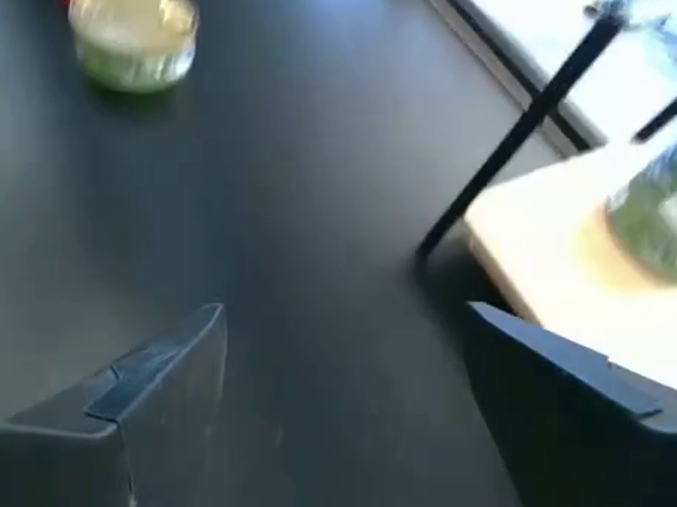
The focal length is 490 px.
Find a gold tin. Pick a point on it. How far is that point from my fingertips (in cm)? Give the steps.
Where the fingertips would meet: at (349, 323), depth: about 10.9 cm
Gold tin: at (133, 17), depth: about 33.3 cm
Forward = object depth - fingertip depth = 33.3 - 10.9 = 22.4 cm
Right of the fingertips: about -12.8 cm
Down from the fingertips: about -17.4 cm
Total distance = sqrt(forward^2 + right^2 + down^2) = sqrt(22.4^2 + (-12.8)^2 + (-17.4)^2) = 31.1 cm
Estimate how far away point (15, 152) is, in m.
0.296
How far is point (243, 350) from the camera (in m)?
0.267
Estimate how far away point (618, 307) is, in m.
0.289
